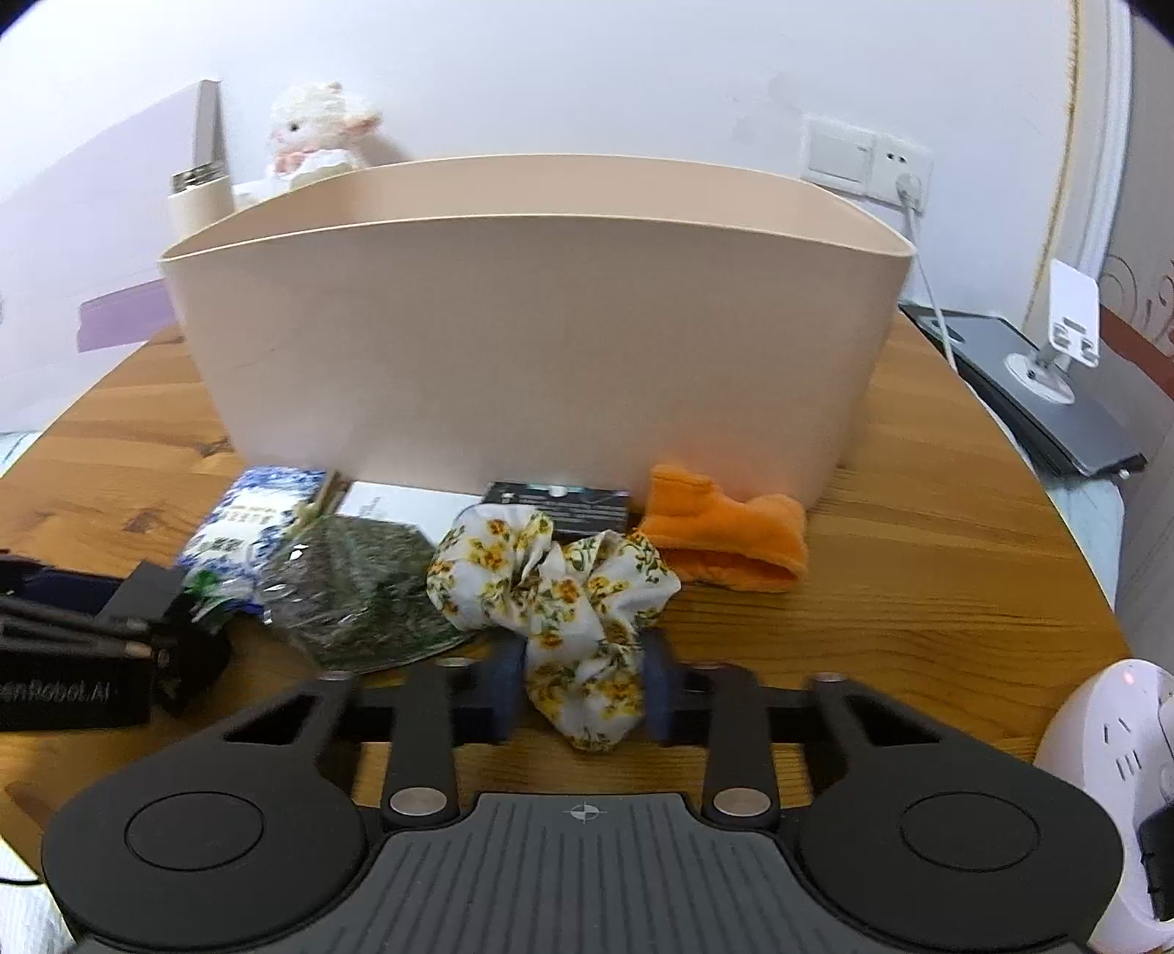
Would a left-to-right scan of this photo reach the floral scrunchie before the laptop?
Yes.
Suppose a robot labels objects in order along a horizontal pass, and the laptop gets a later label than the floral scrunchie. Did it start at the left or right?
Left.
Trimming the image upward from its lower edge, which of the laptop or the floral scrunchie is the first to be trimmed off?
The floral scrunchie.
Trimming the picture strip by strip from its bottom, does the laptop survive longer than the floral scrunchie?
Yes.
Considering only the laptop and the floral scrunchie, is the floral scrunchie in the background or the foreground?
The foreground.
